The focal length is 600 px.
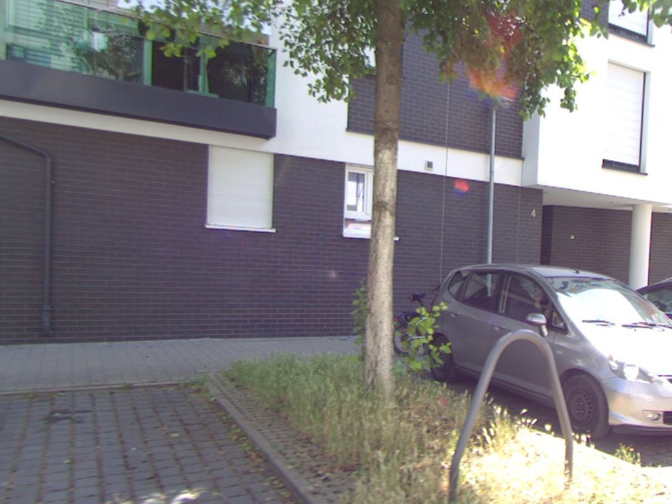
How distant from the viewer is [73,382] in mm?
6647

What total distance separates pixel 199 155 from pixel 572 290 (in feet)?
20.3

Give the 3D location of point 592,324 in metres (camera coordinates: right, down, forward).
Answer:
(2.38, 0.64, 5.31)

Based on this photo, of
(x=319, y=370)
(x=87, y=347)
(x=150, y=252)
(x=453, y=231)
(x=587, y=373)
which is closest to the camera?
(x=587, y=373)

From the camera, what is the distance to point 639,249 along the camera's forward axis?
14.1 m

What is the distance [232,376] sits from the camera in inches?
269

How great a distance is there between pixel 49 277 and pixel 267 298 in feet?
10.3

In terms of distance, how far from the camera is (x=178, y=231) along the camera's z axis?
9973 mm

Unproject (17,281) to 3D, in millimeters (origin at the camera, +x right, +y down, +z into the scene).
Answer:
(-4375, 415, 9223)

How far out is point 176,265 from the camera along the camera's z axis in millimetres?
10012

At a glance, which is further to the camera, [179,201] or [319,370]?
[179,201]

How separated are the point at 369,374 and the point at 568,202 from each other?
11868 mm

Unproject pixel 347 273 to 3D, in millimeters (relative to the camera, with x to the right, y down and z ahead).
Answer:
(240, 381, 11124)

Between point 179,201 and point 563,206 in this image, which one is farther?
point 563,206

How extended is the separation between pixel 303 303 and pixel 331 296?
0.53 metres

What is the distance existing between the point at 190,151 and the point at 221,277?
1.96m

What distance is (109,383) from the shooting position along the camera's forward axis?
6.67 m

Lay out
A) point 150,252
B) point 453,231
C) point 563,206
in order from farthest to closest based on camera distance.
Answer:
point 563,206, point 453,231, point 150,252

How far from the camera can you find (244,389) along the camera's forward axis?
6427 mm

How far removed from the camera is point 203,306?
10158 millimetres

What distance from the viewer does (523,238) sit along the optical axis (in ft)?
41.5

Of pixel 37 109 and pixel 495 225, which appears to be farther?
pixel 495 225

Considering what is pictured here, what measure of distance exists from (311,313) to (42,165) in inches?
178
